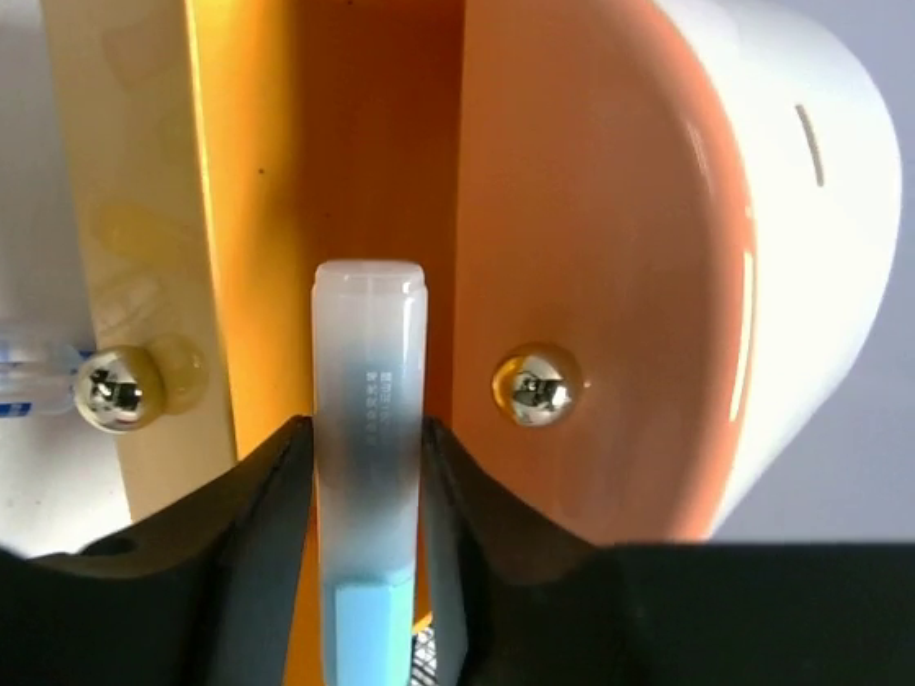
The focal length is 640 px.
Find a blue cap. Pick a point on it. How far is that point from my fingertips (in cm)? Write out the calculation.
Where the fingertips would meet: pixel (365, 430), depth ≈ 14.9 cm
Blue cap: pixel (368, 618), depth ≈ 15.2 cm
Ahead = object depth − fingertip depth = 15.2 − 14.9 = 0.3 cm
Right of the fingertips ≈ 0.1 cm
Down from the fingertips ≈ 4.5 cm
Total distance = √(ahead² + right² + down²) = √(0.3² + 0.1² + 4.5²) = 4.5 cm
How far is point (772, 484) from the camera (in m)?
0.446
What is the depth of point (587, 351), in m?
0.160
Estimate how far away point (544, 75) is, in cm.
15.0
